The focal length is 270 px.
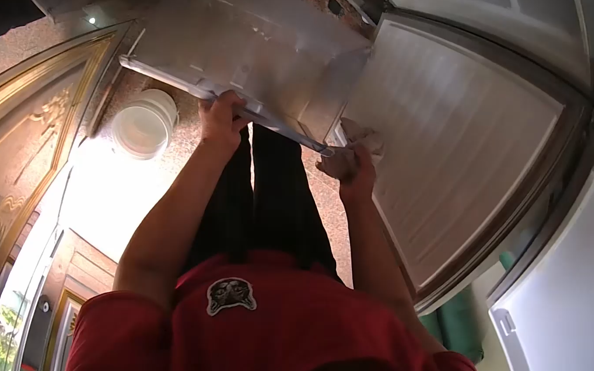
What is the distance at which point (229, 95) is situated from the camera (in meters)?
0.385

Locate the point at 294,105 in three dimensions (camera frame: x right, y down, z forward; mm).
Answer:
(-6, -199, 659)

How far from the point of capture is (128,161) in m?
1.090

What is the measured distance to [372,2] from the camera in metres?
0.748

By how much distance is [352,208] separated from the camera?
50.2 centimetres

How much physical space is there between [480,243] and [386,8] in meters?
0.777

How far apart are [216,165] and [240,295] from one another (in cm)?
21.6

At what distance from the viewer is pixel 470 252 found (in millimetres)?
371

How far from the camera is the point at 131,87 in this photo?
0.846 meters

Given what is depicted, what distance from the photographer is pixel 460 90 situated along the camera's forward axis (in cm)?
42.7

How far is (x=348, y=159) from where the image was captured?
0.515m

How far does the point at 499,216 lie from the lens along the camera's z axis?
1.091 ft

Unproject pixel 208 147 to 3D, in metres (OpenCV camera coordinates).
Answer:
(-0.121, -0.053, 0.353)

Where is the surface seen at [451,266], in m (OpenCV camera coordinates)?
(0.269, 0.139, 0.396)

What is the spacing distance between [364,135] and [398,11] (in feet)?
1.702
